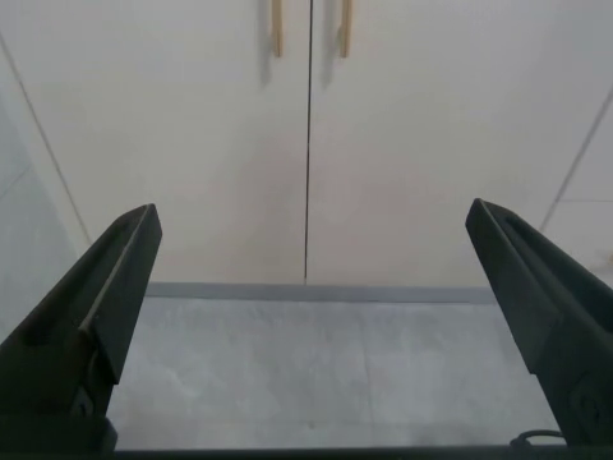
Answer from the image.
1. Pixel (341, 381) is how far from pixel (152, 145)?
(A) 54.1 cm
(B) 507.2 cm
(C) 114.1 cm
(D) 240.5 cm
(A)
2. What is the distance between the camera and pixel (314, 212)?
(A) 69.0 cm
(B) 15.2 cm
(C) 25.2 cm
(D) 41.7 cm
(A)
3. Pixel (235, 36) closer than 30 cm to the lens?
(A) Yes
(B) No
(B)
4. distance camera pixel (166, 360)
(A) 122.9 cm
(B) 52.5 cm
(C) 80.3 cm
(C)
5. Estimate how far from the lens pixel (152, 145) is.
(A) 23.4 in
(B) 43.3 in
(A)
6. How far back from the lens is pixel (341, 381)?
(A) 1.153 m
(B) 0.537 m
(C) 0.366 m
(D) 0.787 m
(D)
